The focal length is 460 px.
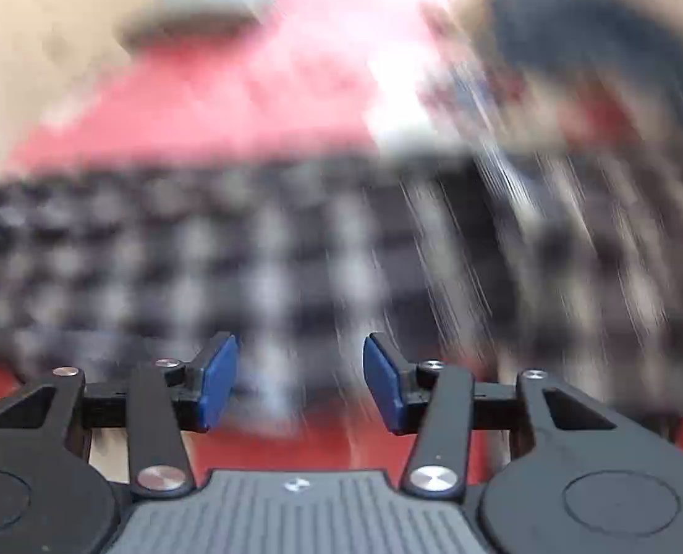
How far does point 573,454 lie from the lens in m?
0.065

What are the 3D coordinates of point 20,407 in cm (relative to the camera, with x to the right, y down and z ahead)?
(-6.3, 2.6, 7.2)

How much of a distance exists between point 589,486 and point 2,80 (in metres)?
1.608

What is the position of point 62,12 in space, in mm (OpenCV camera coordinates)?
(-942, -935, 1180)

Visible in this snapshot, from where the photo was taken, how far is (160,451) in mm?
65

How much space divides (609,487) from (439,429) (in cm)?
3.2

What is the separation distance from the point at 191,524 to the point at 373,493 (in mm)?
25

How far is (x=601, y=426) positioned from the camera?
75 millimetres

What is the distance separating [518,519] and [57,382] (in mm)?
89

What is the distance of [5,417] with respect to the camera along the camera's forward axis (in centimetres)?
6.8

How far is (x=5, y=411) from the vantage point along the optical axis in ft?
0.224

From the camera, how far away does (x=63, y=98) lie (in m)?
1.304

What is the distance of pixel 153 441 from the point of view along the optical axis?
0.222 feet

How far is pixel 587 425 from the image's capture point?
0.078 meters

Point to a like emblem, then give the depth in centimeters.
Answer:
[297,485], 6.0 centimeters
